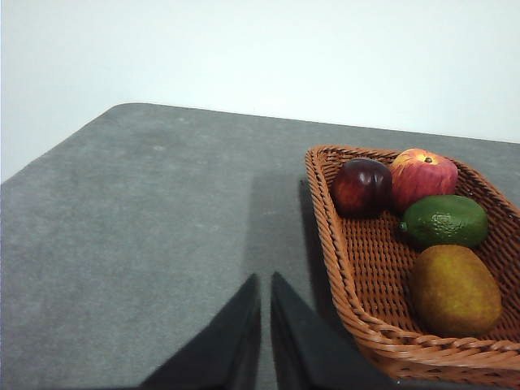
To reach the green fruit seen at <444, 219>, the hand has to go right.
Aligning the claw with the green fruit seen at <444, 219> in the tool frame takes 160 mm to the right and 67 mm down.
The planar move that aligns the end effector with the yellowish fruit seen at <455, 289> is 132 mm to the right and 82 mm down.
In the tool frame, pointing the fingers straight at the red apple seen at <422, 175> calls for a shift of 159 mm to the right and 42 mm down.
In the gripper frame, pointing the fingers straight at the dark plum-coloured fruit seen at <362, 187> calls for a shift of 97 mm to the right and 52 mm down.
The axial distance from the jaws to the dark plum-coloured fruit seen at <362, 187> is 249 mm.
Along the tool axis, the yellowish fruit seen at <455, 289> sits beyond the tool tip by 116 mm.
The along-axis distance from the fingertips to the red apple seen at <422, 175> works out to 256 mm.
